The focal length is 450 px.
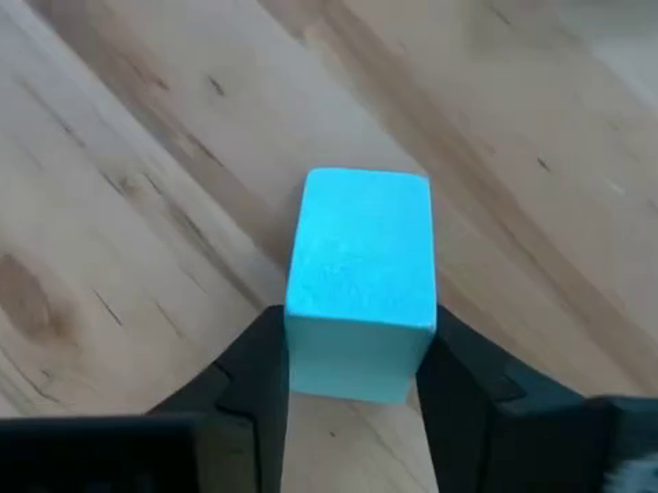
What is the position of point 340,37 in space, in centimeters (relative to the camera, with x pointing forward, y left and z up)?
(10.9, -0.3, 5.1)

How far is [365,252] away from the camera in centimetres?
9.6

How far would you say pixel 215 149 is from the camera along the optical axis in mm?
116

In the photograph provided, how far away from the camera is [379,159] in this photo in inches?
4.35

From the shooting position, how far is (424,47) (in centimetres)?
10.6

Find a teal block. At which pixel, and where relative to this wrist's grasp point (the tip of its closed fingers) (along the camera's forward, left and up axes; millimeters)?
(361, 267), offset (-15, -2, 14)

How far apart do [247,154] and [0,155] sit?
76 millimetres

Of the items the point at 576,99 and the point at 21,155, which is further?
the point at 21,155

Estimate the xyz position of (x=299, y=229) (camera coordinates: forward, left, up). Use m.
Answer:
(0.099, 0.007, 0.004)

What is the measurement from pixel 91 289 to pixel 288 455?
0.073m

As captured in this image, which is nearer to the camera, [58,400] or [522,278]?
[522,278]

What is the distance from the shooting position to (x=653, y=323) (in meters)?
0.106

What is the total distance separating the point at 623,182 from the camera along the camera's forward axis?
10.4 cm

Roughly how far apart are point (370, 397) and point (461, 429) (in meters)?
0.040

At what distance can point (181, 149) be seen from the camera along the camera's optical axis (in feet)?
0.384

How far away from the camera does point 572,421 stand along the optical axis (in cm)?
4.9
